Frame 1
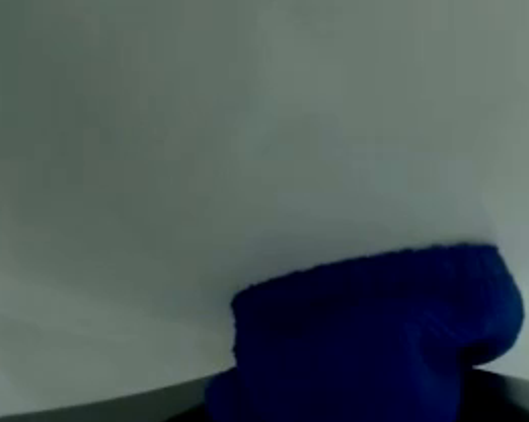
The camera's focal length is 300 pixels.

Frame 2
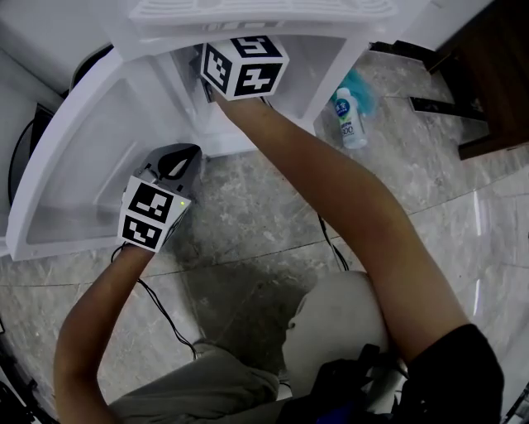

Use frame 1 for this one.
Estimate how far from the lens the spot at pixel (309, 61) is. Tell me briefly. Estimated at 5.5 cm.
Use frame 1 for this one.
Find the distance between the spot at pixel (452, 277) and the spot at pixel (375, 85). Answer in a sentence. The distance is about 6.8 cm.
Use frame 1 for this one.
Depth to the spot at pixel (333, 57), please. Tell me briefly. Somewhere near 5.4 cm.
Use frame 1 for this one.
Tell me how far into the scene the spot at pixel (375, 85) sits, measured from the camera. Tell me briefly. 5.6 cm, roughly.
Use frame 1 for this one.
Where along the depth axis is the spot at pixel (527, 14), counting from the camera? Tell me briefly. Close to 4.2 cm.
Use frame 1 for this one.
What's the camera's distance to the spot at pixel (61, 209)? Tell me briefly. Around 7.7 cm.
